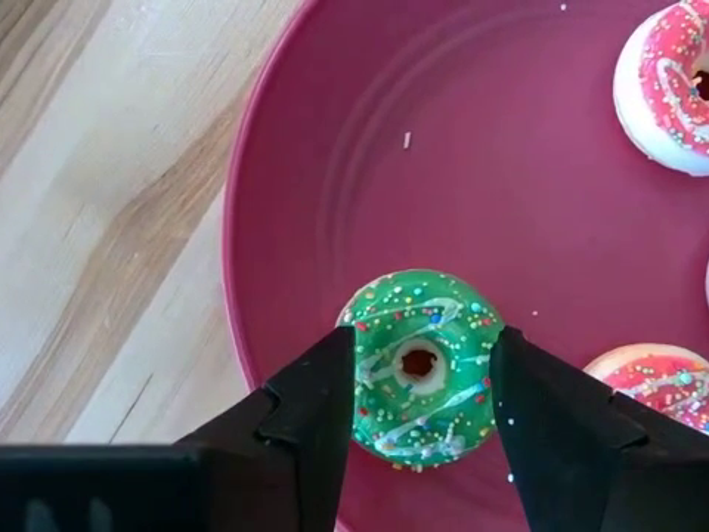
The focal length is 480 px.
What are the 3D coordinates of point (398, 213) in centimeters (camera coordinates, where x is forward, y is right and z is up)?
(13.6, 1.3, 1.5)

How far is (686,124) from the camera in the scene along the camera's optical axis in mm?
117

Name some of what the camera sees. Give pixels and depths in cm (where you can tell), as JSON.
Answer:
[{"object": "ring", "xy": [361, 348]}, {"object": "pink plate", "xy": [504, 176], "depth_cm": 13.6}, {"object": "green sprinkled donut", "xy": [420, 368], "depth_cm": 12.2}]

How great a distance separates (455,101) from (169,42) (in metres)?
0.087

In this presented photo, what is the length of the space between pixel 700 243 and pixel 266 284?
0.123 meters

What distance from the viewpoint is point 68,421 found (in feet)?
0.462

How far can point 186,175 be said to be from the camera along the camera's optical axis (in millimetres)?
144

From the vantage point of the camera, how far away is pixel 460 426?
0.112m

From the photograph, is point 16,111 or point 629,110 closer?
point 629,110

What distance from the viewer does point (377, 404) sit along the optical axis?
0.374ft

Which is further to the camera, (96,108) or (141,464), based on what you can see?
(96,108)

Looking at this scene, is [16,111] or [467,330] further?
[16,111]

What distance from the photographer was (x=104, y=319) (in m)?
0.142

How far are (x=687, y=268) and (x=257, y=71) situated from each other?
0.139 meters

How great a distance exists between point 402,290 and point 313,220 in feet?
0.106

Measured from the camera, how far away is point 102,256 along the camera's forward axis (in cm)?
14.4

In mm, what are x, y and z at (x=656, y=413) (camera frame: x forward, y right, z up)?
(65, 43, -21)

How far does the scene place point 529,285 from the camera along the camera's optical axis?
0.437 ft
